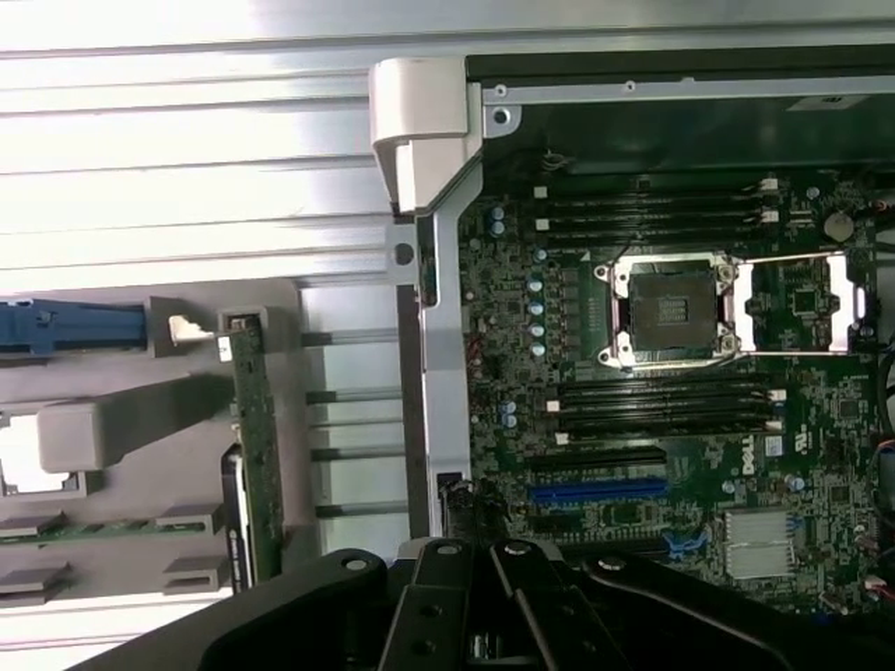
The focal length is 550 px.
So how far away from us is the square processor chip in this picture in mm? ~359mm
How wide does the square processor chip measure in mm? ~58mm
